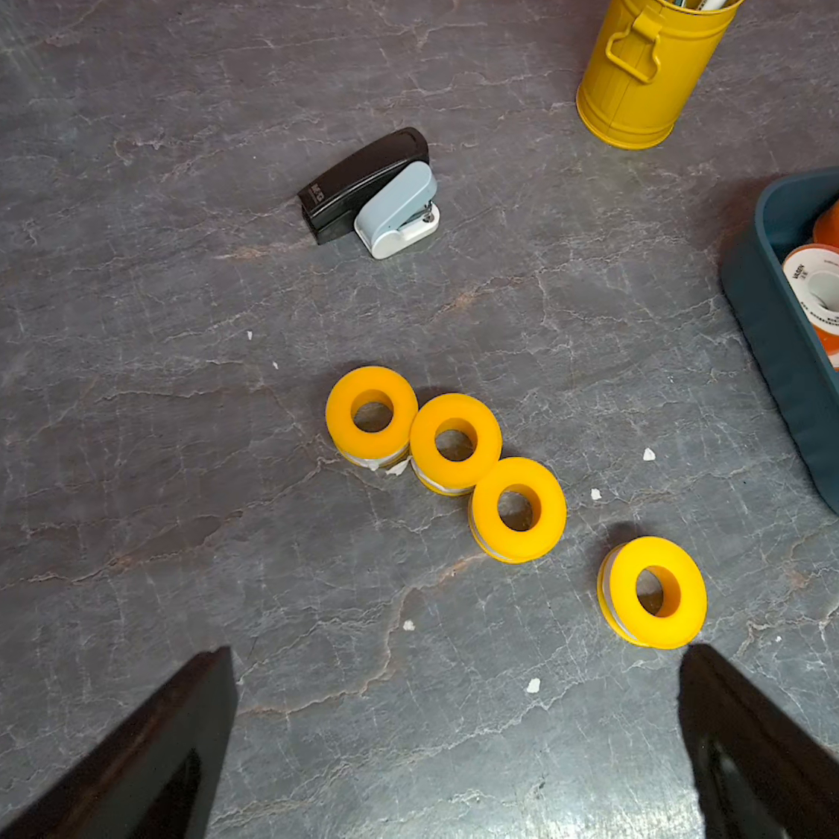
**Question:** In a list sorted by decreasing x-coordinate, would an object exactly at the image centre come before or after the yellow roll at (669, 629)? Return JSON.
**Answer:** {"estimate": "after"}

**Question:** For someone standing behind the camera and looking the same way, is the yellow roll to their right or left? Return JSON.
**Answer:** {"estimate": "right"}

